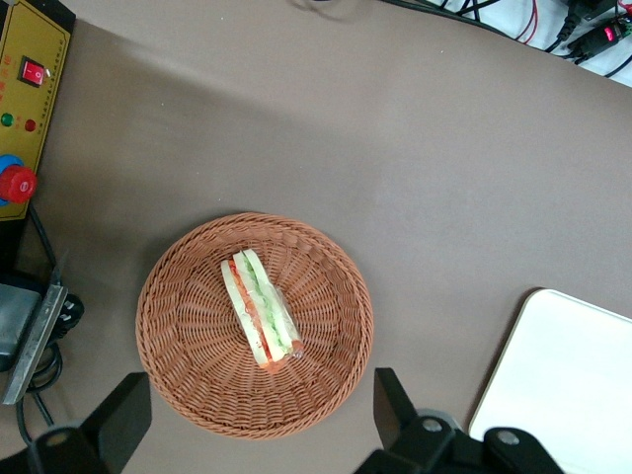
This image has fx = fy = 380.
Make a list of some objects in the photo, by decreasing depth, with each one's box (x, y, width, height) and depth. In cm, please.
1. white plastic tray: [470, 289, 162, 185]; 57.8 cm
2. brown wicker basket: [136, 213, 237, 226]; 51.8 cm
3. wrapped sandwich: [221, 249, 82, 125]; 41.8 cm
4. yellow control box: [0, 0, 75, 224]; 41.0 cm

